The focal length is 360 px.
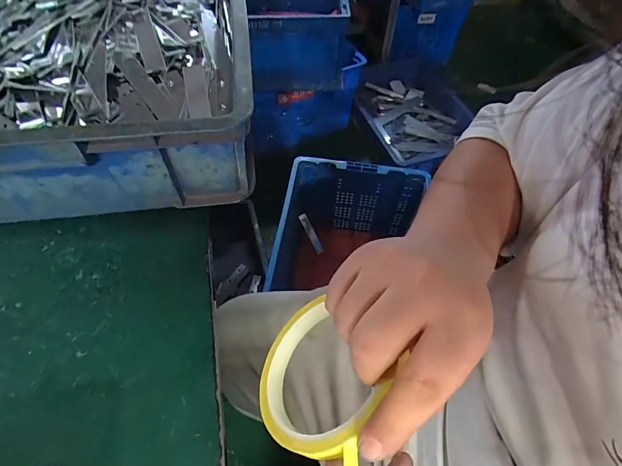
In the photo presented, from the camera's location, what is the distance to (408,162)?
138.1 cm

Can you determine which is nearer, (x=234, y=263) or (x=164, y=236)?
(x=164, y=236)

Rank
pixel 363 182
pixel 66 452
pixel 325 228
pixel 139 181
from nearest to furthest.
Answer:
pixel 66 452
pixel 139 181
pixel 363 182
pixel 325 228

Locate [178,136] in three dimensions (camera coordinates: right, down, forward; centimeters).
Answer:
(-11.6, -8.5, 32.1)

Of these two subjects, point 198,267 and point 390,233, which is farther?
point 390,233

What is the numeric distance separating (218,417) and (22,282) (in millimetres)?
252

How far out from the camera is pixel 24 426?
0.994ft

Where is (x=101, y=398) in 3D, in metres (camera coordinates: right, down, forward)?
(-0.181, 0.143, 0.314)

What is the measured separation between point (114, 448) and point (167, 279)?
6.12 inches

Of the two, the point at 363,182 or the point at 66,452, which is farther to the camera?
the point at 363,182

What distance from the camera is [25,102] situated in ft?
1.425

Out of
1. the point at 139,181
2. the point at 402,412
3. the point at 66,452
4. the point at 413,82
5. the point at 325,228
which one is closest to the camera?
the point at 402,412

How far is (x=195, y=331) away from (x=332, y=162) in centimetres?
79.4

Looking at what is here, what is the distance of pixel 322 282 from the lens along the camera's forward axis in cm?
125.6

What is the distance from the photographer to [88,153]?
0.330 meters

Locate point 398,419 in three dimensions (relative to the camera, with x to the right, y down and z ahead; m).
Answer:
(0.038, 0.080, 0.157)

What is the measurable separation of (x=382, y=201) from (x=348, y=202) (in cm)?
10.7

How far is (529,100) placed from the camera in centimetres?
31.6

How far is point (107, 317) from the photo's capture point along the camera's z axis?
14.13 inches

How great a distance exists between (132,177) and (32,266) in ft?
0.469

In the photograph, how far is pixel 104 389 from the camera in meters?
0.319

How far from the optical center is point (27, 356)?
0.333 meters

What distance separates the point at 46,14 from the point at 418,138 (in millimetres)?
1262
